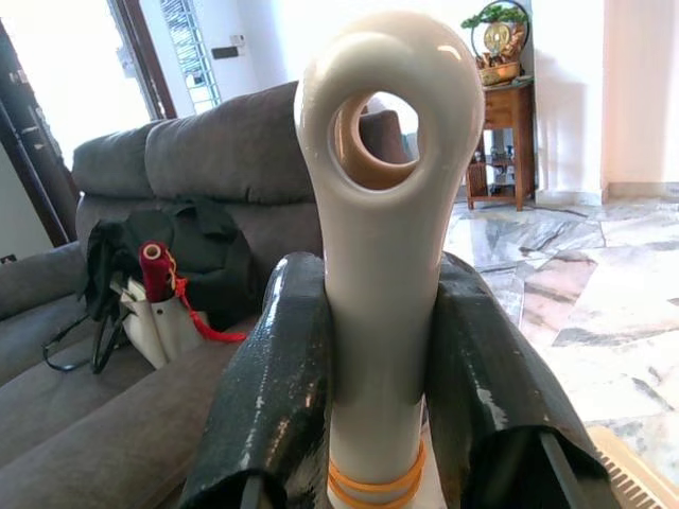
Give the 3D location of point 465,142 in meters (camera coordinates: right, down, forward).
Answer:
(0.017, -0.016, 0.061)

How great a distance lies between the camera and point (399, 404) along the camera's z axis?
0.08 meters

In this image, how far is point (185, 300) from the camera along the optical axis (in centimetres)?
66.4

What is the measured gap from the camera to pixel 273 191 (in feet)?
2.63

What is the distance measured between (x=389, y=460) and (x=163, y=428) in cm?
56.9

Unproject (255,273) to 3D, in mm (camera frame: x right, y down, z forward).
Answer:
(-160, 36, 773)

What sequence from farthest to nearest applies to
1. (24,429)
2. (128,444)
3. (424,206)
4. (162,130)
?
(162,130), (24,429), (128,444), (424,206)

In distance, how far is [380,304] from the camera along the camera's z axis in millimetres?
71

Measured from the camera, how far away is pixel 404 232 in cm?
6.6

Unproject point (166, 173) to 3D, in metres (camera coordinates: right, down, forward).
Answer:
(-0.441, -0.197, 1.062)

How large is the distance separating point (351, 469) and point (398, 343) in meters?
0.03

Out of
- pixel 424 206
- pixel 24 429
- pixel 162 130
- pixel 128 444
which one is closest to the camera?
pixel 424 206

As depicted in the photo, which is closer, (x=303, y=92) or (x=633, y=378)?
(x=303, y=92)

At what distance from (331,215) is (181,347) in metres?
0.82

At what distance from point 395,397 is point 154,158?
1162 mm

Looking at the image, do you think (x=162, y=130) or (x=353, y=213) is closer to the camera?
(x=353, y=213)

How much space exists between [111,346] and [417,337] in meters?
0.88

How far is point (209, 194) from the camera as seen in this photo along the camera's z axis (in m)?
0.94

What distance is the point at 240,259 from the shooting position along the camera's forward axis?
0.75m

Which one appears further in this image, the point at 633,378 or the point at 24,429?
the point at 633,378

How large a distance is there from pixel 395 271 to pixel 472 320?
15mm

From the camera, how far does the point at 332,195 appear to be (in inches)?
2.62

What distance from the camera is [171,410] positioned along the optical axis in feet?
1.93
